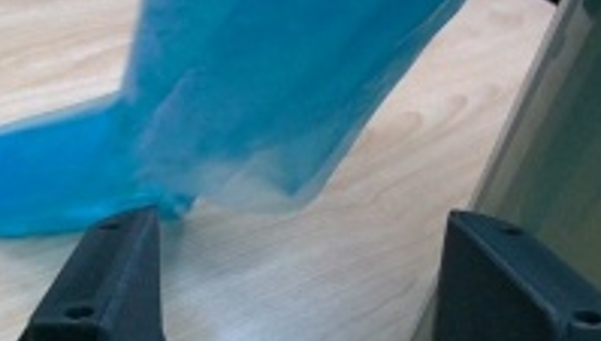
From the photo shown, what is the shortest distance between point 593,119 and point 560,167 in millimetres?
13

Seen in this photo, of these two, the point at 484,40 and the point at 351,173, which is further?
the point at 484,40

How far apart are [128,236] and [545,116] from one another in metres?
0.103

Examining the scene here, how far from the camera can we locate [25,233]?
0.858ft

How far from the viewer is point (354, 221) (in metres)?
0.322

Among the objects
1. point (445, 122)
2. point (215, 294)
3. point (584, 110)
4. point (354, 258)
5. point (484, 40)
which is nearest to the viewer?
point (584, 110)

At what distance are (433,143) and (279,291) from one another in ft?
0.529

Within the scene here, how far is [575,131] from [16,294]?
19.8cm

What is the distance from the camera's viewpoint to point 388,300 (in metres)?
0.287

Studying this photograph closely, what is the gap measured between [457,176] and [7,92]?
24.5cm

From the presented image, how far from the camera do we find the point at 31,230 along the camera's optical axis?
0.261 m

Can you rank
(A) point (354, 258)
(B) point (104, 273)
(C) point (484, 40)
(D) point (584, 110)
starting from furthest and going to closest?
1. (C) point (484, 40)
2. (A) point (354, 258)
3. (D) point (584, 110)
4. (B) point (104, 273)

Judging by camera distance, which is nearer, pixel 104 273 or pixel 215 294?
pixel 104 273

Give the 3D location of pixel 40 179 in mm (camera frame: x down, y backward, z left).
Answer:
(4, -261, 106)

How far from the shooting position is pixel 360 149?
0.371 m

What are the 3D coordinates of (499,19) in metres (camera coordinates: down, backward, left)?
(-0.121, -0.564, -0.160)

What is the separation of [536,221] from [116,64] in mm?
285

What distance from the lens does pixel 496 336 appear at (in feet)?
0.286

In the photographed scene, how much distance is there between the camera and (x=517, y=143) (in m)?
0.166

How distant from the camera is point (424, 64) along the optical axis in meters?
0.470

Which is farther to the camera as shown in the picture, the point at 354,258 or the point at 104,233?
the point at 354,258

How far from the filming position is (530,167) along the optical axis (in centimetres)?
15.8

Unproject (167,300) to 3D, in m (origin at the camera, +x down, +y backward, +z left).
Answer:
(0.052, -0.255, 0.053)
